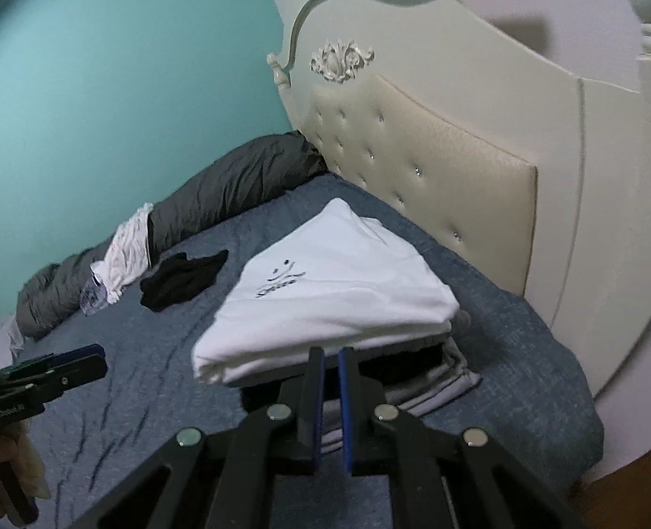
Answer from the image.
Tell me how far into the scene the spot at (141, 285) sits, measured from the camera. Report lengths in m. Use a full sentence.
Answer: In this image, the depth of the spot at (141, 285) is roughly 0.831 meters.
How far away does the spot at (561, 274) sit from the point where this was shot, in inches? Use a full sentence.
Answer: The distance between the lens and the spot at (561, 274) is 11.0 inches.
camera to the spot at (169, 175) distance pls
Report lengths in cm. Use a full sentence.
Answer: The camera is separated from the spot at (169, 175) by 121.2 centimeters.
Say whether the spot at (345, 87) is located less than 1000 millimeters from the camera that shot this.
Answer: yep
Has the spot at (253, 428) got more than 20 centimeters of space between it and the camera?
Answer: nope
